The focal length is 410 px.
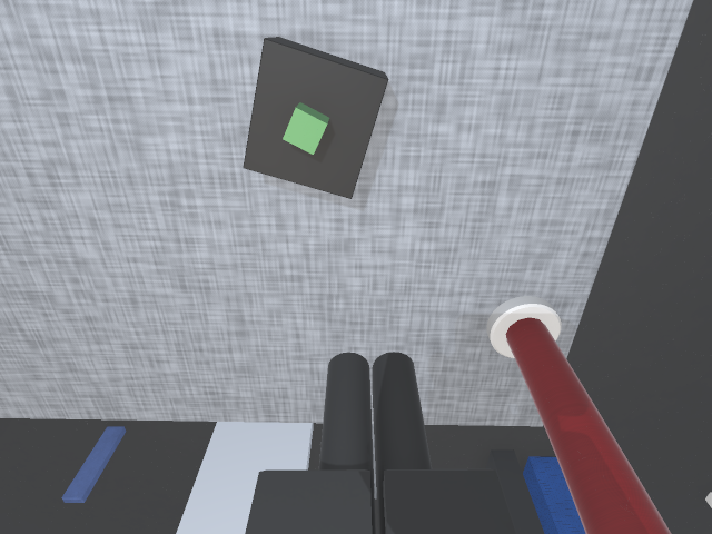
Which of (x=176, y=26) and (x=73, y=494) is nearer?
(x=176, y=26)

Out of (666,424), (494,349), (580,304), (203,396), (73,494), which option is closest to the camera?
(580,304)

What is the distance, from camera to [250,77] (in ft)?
1.306

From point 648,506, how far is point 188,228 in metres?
0.488

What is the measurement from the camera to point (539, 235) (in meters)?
0.479

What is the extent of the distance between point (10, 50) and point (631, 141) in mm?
617

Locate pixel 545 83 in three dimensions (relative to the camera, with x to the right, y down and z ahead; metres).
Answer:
(0.184, -0.178, 0.398)

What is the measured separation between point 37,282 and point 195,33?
37.2cm

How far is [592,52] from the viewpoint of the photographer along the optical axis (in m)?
0.385

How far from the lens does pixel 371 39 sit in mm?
381

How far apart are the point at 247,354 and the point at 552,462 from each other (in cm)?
209.0

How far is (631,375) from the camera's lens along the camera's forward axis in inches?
72.05

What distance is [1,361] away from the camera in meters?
0.585

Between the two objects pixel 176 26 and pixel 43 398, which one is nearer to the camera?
pixel 176 26

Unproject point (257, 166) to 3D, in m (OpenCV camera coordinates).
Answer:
(-0.089, -0.091, 0.372)

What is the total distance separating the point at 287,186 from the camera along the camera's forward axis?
1.484 feet

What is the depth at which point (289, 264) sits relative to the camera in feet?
1.645

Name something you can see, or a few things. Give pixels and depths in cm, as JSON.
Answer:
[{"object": "cube", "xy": [306, 128], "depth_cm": 32.8}, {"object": "box", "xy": [325, 96], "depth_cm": 34.2}]
